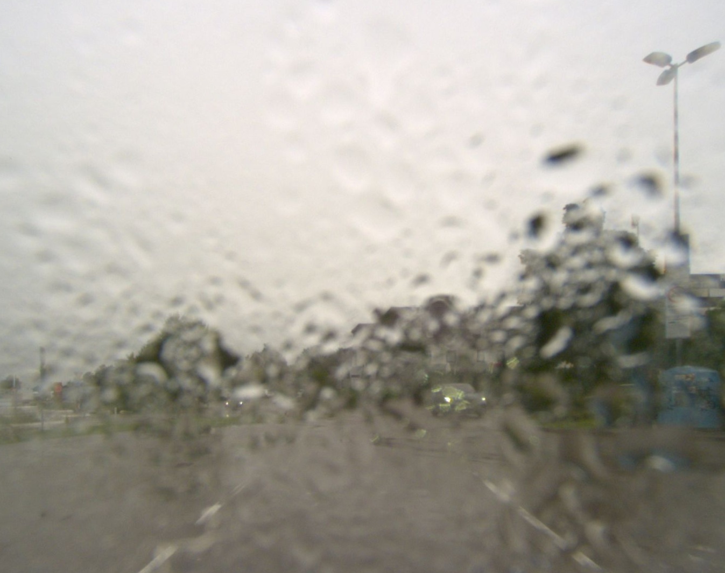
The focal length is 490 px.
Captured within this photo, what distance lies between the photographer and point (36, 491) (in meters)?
7.22

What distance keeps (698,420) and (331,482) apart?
9620 mm

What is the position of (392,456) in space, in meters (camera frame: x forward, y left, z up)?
(10.34, -0.66, -3.74)

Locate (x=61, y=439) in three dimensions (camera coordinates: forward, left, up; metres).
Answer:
(14.15, 9.30, -4.66)

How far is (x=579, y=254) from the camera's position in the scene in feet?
53.8

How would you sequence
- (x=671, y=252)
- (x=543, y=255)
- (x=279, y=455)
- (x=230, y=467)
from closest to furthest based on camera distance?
(x=230, y=467)
(x=279, y=455)
(x=671, y=252)
(x=543, y=255)

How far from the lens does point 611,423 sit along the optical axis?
1484 centimetres

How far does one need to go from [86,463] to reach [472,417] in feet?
53.2

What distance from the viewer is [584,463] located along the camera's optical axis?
8.92 meters

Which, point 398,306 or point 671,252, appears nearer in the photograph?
point 671,252

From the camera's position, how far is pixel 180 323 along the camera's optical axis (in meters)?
24.4

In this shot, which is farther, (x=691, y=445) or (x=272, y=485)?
(x=691, y=445)

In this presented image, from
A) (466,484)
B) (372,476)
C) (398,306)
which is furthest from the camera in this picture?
(398,306)

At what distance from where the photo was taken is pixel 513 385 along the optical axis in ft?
127

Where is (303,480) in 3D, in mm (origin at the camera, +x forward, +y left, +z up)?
(7989, 1032, -3329)

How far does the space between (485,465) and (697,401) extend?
21.2ft

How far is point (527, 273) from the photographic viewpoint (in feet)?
57.0

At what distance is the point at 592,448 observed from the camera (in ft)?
36.4

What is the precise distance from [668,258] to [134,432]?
17.8m

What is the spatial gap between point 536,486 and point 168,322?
21351 millimetres

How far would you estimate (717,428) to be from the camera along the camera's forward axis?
11723 mm

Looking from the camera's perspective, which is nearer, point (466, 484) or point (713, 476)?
point (466, 484)

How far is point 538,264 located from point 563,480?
412 inches
